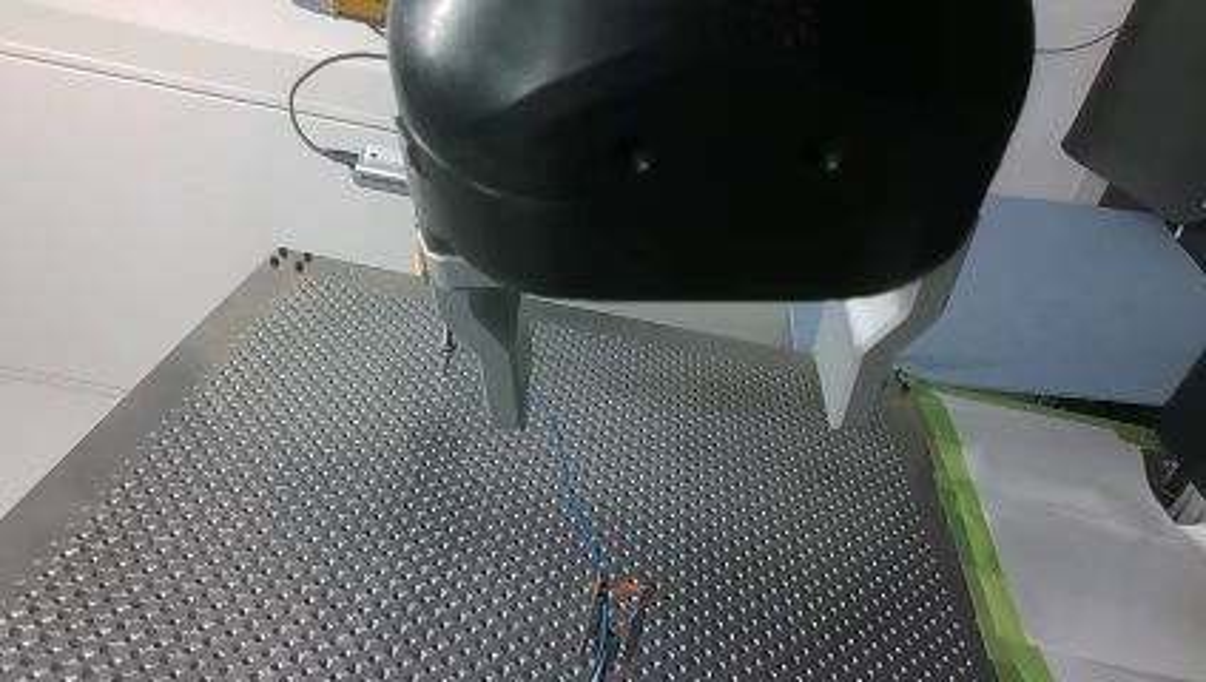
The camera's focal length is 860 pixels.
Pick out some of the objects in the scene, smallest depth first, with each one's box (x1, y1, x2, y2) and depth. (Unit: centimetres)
green tape: [913, 381, 1052, 682]; 73.1 cm
blue cable: [532, 386, 612, 682]; 73.9 cm
white paper sheet: [939, 392, 1206, 682]; 84.7 cm
green tape: [907, 375, 1163, 452]; 111.1 cm
blue panel: [896, 196, 1206, 404]; 127.7 cm

